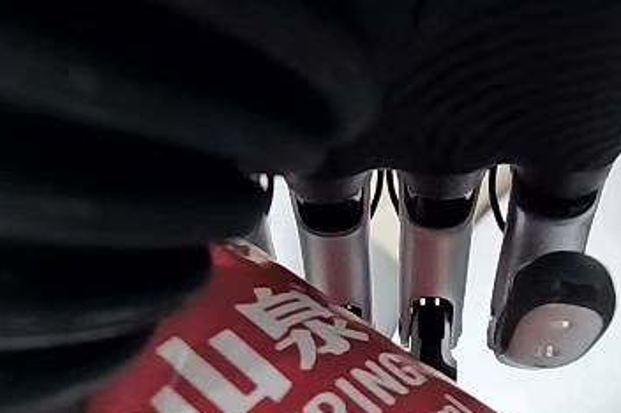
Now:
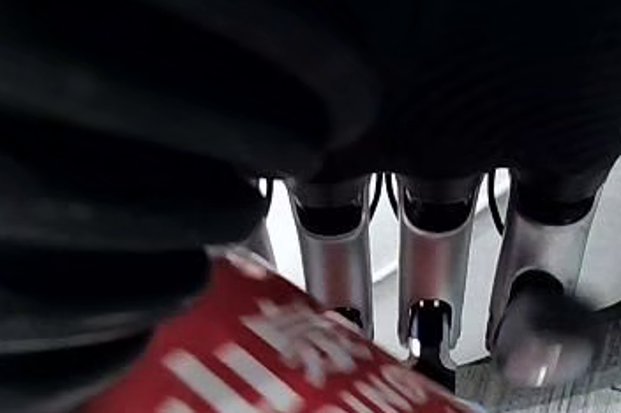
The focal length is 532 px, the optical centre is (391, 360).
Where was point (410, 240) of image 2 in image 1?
on the gripper
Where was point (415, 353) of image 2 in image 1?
on the gripper
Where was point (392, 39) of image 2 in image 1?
on the gripper
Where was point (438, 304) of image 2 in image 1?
on the gripper
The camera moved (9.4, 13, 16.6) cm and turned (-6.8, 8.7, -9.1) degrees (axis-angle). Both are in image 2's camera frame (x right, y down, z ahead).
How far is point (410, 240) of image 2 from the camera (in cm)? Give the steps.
Same point in image 1: it moves with the camera, so can't triangulate
Depth by eye ≈ 13.0 cm
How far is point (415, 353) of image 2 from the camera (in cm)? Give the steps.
Same point in image 1: it moves with the camera, so can't triangulate
Depth by eye ≈ 14.2 cm
